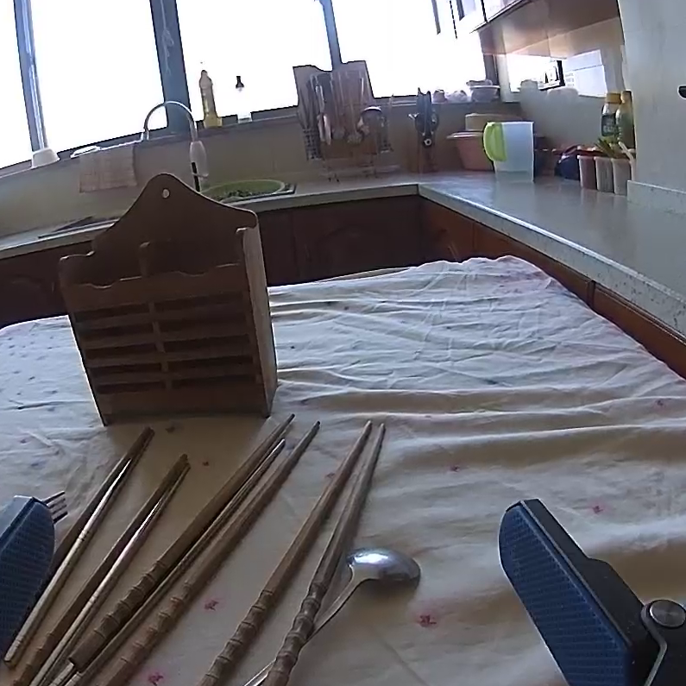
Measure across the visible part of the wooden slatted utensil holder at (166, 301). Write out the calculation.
Actual size ≈ 19.0 cm
Edge pixels: (149, 181), (180, 414)
Size in the image = √((180 − 149)² + (414 − 181)²) = 235 px
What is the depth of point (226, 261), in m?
0.411
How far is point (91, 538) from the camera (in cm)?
28.3
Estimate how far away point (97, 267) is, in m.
0.419
